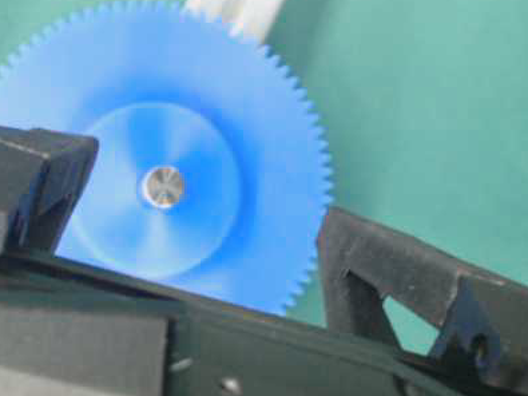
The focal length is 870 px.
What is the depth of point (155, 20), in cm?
26.0
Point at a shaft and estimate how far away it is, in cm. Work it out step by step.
Pixel: (162, 186)
Edges: (148, 202), (178, 171)
Apparent size = sqrt((178 - 148)^2 + (202 - 171)^2) = 43 px
Physical size: about 1.3 cm
Distance from the camera = focal length * physical size / apparent size = 870 * 1.3 / 43 = 26.3 cm
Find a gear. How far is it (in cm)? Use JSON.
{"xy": [235, 105], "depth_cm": 26.5}
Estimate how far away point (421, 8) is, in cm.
29.9
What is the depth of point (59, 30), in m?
0.260
